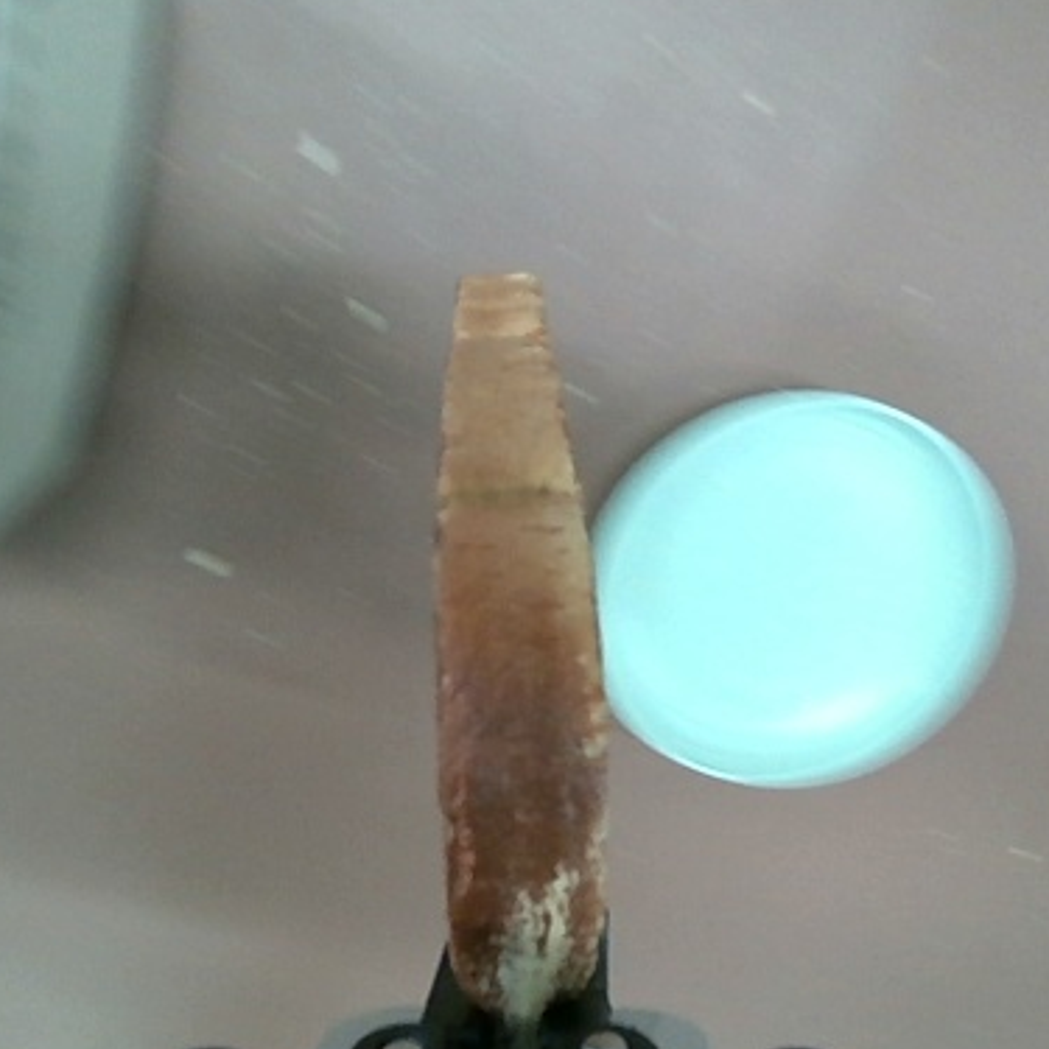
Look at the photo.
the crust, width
Approx. 0.7 inches.
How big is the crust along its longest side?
Approx. 4.1 inches.
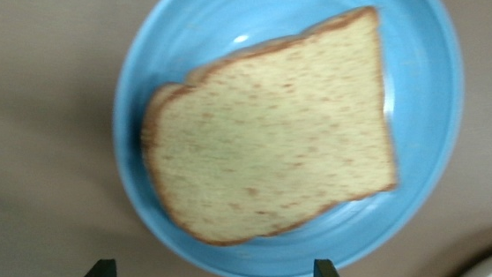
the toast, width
Approx. 5.3 inches.
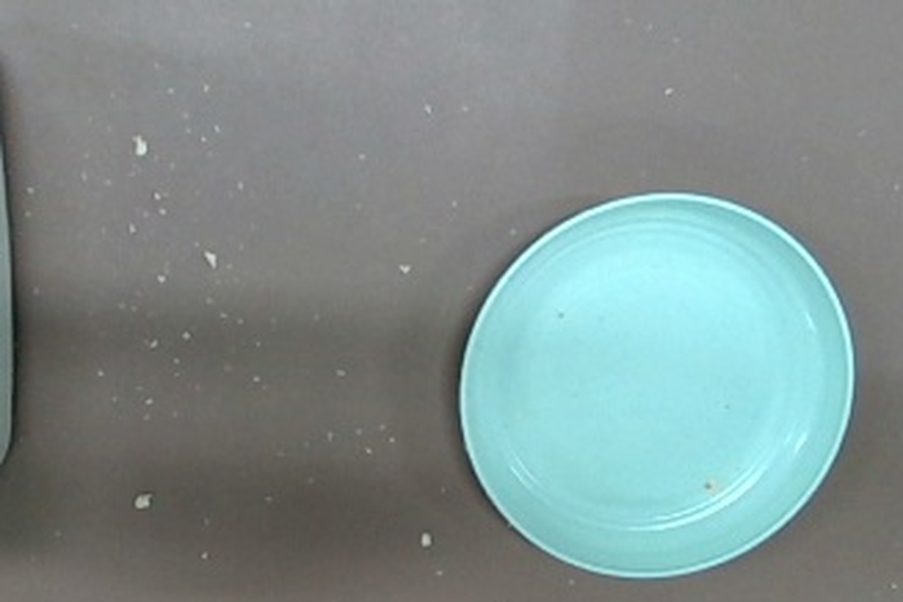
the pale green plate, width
Approx. 7.9 inches.
